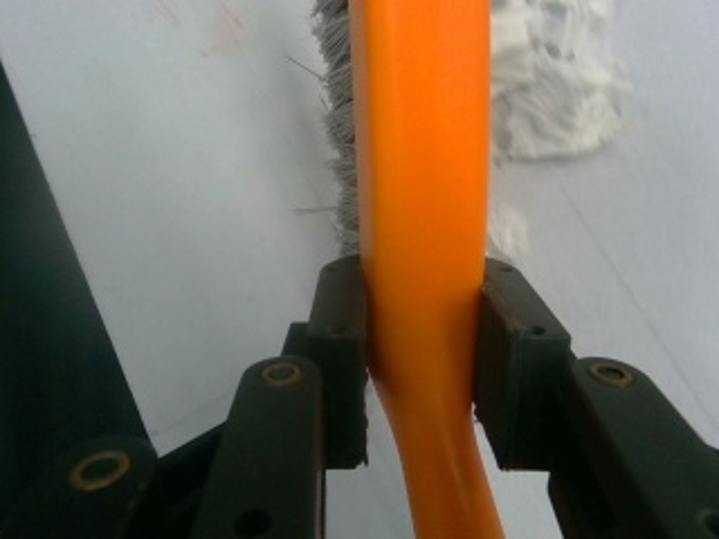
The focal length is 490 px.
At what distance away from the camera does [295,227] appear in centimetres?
21.0

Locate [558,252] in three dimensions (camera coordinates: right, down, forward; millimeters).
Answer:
(80, -7, 195)

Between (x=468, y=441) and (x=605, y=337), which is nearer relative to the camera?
(x=468, y=441)

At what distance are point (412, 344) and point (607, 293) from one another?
0.439 ft

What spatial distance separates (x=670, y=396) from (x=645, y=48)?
0.476 feet

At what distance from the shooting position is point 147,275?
8.50 inches

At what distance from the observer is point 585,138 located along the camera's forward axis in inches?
7.92

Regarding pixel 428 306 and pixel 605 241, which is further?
pixel 605 241

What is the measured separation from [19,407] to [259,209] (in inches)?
8.09

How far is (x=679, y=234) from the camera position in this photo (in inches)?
7.50

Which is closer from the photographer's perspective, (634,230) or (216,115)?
(634,230)

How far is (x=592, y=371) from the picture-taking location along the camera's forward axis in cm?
7.1

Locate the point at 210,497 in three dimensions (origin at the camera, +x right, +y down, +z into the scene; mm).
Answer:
(-15, 23, 50)

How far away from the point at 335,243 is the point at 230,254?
0.047m

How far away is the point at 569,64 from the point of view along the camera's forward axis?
7.99 inches

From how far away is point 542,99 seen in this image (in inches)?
8.04

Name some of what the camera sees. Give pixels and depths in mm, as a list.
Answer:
- handle (425,189): 85 mm

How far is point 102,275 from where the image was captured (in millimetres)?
219
